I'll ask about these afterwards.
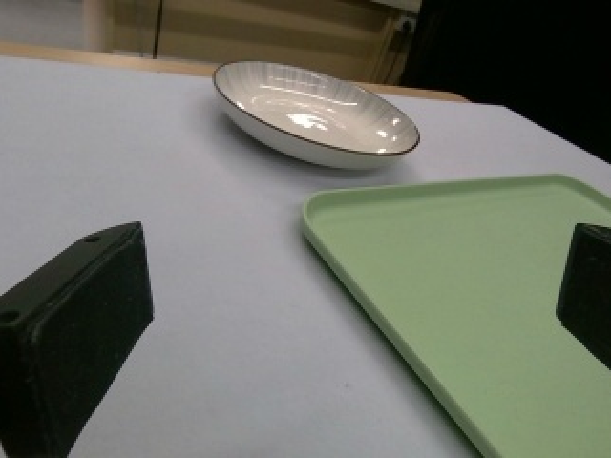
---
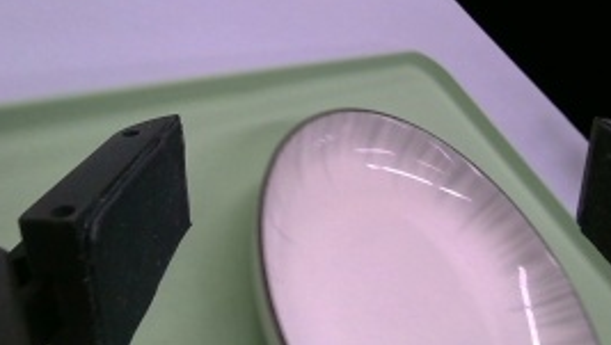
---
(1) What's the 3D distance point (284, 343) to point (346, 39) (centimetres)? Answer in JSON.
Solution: {"value_cm": 25.0}
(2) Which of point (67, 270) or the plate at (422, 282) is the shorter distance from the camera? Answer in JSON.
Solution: {"value": "point (67, 270)"}
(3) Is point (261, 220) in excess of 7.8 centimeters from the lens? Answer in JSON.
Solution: {"value": true}
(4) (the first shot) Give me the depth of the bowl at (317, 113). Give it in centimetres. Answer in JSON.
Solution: {"value_cm": 40.4}
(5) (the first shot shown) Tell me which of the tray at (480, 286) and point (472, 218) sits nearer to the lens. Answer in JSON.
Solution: {"value": "tray at (480, 286)"}
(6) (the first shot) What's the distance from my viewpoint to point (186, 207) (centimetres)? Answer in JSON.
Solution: {"value_cm": 23.5}
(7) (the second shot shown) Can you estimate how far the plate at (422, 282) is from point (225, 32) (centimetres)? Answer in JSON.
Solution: {"value_cm": 16.5}
